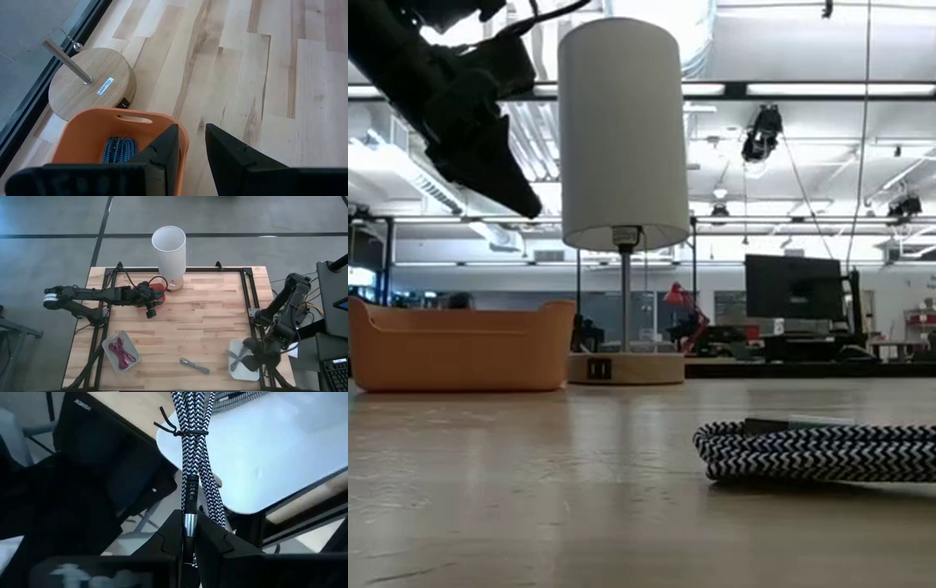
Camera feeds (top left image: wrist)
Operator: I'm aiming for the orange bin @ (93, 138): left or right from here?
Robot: left
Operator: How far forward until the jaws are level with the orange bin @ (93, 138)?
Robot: 11.2 centimeters
